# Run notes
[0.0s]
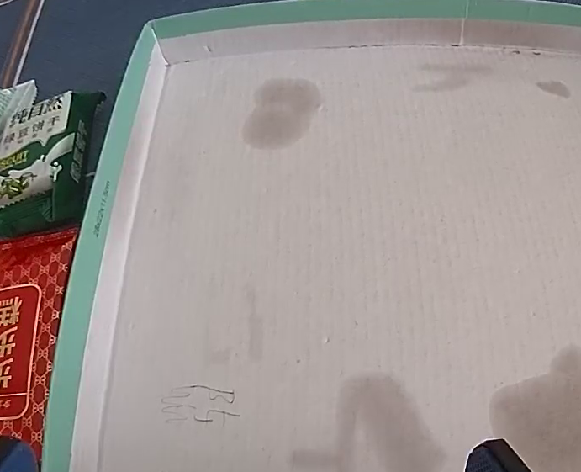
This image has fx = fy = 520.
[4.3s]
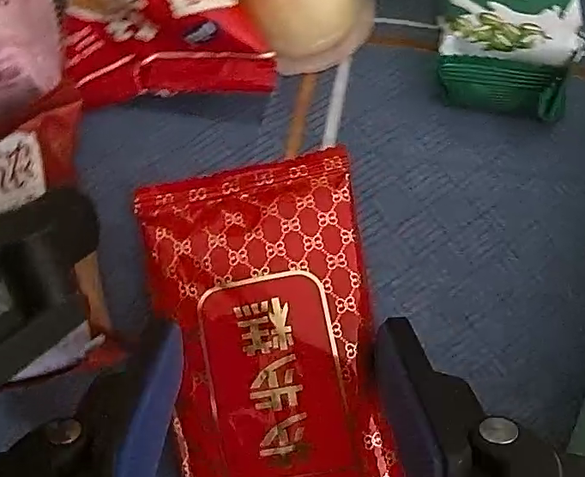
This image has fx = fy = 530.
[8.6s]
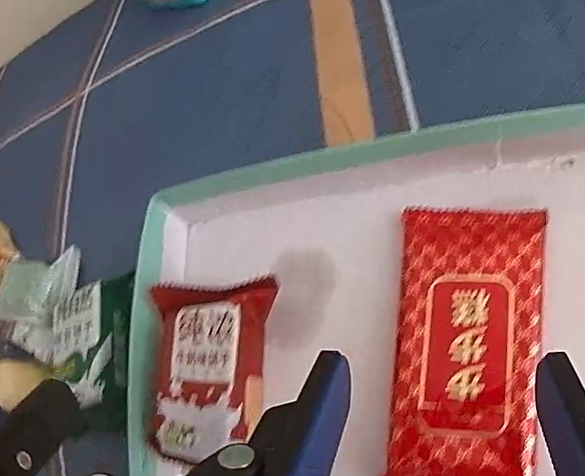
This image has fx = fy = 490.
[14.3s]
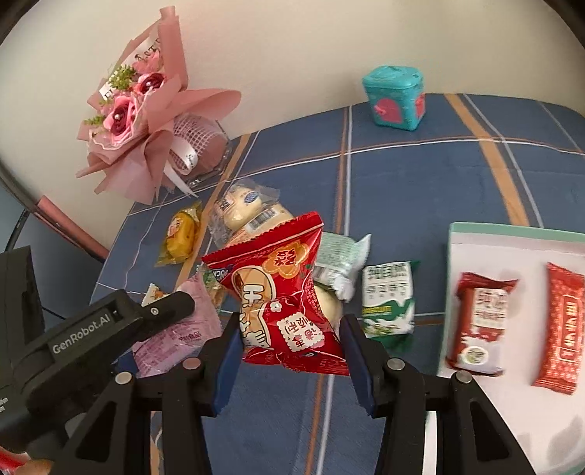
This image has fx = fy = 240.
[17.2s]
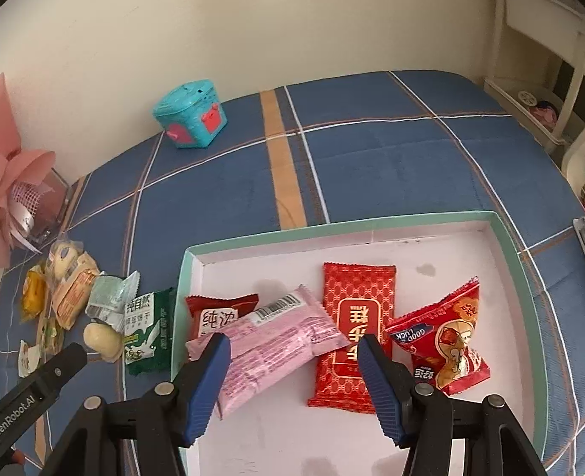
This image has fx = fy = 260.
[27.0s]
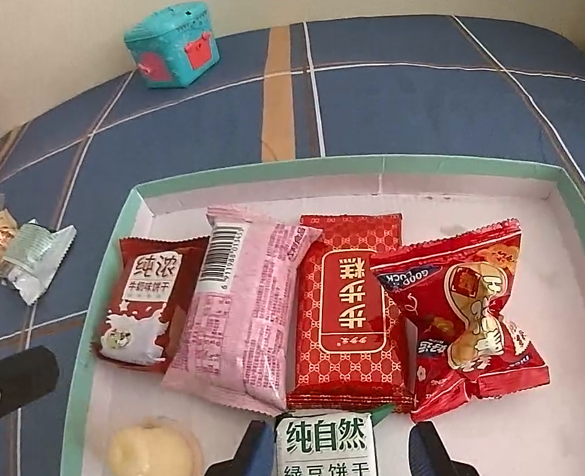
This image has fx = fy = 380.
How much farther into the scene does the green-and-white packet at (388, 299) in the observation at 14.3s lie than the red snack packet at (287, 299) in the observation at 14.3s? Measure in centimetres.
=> About 6.8 cm.
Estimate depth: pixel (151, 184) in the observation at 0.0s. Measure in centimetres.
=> Roughly 23.1 cm.
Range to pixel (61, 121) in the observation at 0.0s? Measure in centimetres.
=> The depth is 23.2 cm.
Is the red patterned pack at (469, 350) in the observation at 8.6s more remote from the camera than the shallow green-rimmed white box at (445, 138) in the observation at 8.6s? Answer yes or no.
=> no
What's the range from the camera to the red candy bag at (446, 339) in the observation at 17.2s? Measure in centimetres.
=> Estimated at 12.8 cm.
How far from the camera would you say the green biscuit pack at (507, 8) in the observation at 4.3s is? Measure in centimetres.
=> It's roughly 12.3 cm from the lens.
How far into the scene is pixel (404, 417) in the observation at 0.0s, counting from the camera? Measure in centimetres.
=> The depth is 16.6 cm.
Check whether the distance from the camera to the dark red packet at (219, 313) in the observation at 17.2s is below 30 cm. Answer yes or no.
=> yes
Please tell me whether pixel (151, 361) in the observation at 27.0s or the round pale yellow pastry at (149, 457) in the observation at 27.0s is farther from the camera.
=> Pixel (151, 361) in the observation at 27.0s, it's more distant.
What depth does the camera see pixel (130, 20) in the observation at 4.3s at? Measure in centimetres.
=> About 13.2 cm.
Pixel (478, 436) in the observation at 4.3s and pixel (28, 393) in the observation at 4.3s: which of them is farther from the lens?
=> Looks like pixel (28, 393) in the observation at 4.3s.
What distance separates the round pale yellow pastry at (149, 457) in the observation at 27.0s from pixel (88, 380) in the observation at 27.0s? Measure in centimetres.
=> Somewhere around 7.0 cm.
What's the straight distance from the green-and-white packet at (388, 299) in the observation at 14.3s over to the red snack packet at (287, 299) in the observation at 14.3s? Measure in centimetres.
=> Straight line: 10.6 cm.
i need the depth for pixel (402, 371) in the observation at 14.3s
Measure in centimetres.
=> Pixel (402, 371) in the observation at 14.3s sits about 6.6 cm away.
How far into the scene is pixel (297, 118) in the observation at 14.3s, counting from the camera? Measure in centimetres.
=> About 45.5 cm.
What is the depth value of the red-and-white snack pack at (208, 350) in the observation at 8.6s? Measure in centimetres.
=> About 19.8 cm.
